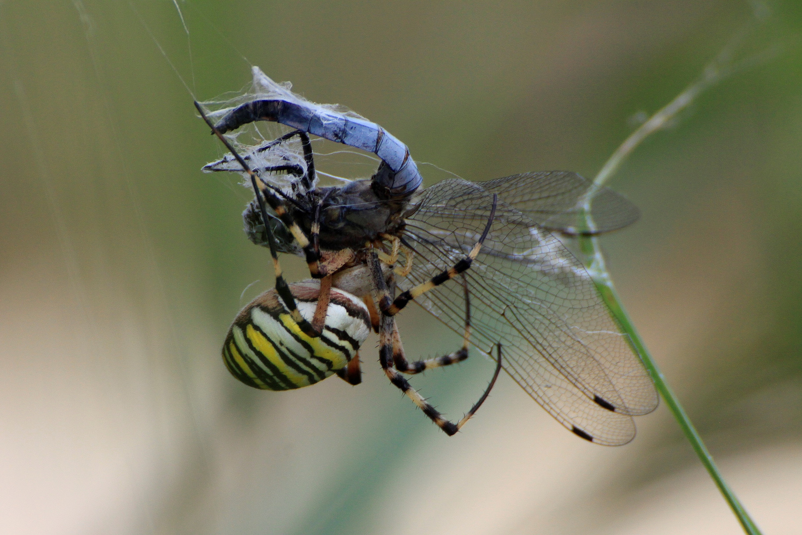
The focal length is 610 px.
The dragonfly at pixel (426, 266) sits 0.064m from the camera.
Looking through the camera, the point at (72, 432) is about 0.074m away.
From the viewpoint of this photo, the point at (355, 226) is 0.059m away.
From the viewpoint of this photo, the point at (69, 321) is 0.077m away.
